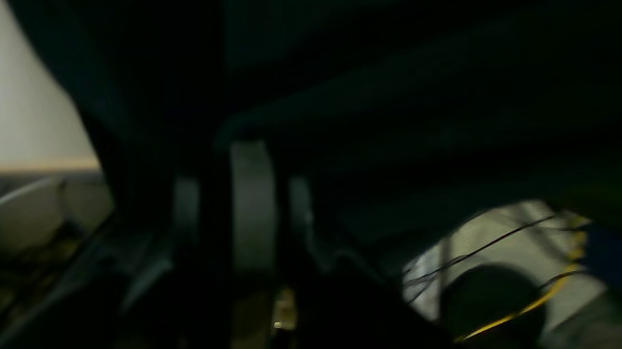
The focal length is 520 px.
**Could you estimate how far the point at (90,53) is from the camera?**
around 146mm

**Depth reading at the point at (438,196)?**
around 171mm

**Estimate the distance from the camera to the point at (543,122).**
around 174mm

